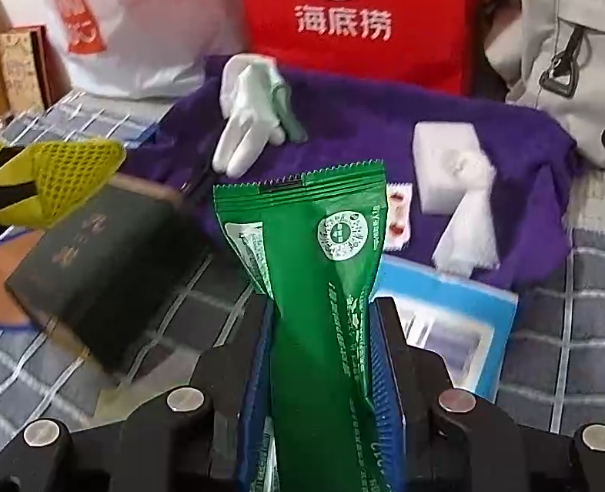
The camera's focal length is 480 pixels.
The blue-framed card at x=459, y=328 and the dark green box at x=112, y=266 are 19.9 centimetres apart.
The spot at pixel x=69, y=155 and the spot at pixel x=363, y=185 are 12.2 centimetres apart.
The spot at pixel x=475, y=250 and the green packet at x=320, y=343 are 21.1 centimetres apart.
The spot at pixel x=476, y=287 and the spot at pixel x=216, y=420 are 18.9 centimetres apart.
The spot at pixel x=272, y=281 and the spot at pixel x=512, y=390 are 19.1 centimetres apart.
Of the dark green box at x=112, y=266 and the blue-framed card at x=459, y=328, the one nearer the lens is the blue-framed card.
The green packet at x=320, y=343 is at a depth of 11.8 centimetres.
Relative to the camera, the spot at pixel x=363, y=185 sits at a depth of 14.0 centimetres.
